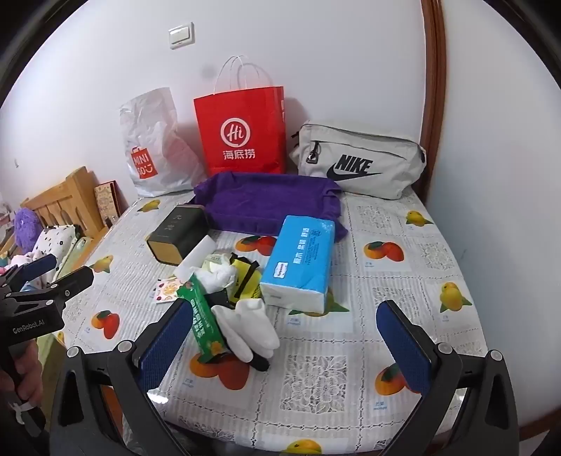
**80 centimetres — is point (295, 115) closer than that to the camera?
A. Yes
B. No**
A

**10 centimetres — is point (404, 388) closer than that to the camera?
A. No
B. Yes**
A

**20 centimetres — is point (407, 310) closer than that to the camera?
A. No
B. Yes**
A

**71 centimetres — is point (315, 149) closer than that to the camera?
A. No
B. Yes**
B

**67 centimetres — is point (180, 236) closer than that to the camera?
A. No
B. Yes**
B

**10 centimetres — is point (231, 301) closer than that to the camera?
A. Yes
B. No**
B

